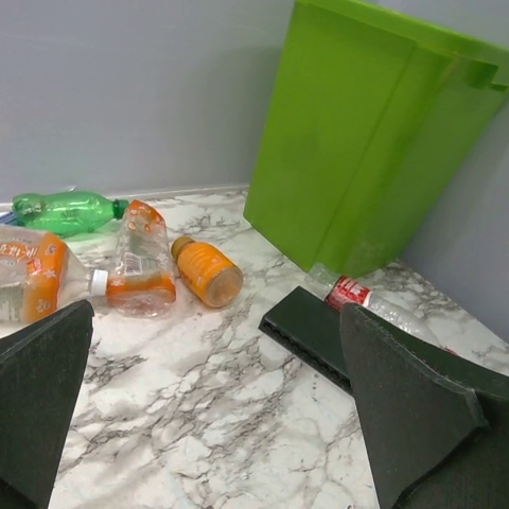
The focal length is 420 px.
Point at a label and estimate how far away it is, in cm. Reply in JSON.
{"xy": [348, 292], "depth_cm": 58.1}
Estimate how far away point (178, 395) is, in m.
0.443
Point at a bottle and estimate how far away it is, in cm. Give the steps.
Pixel: (208, 273)
Endpoints: (187, 286), (220, 253)
Apparent size = sqrt((220 - 187)**2 + (286 - 253)**2) = 47 px
Actual size ~ 6.2 cm
Distance = focal length * actual size / apparent size = 420 * 6.2 / 47 = 55.4 cm
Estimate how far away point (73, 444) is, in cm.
37.4
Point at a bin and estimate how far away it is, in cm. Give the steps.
Pixel: (385, 98)
Endpoints: (338, 272), (422, 21)
Apparent size = sqrt((422 - 338)**2 + (272 - 21)**2) = 265 px
Actual size ~ 34.8 cm
Distance = focal length * actual size / apparent size = 420 * 34.8 / 265 = 55.2 cm
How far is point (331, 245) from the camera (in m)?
0.634
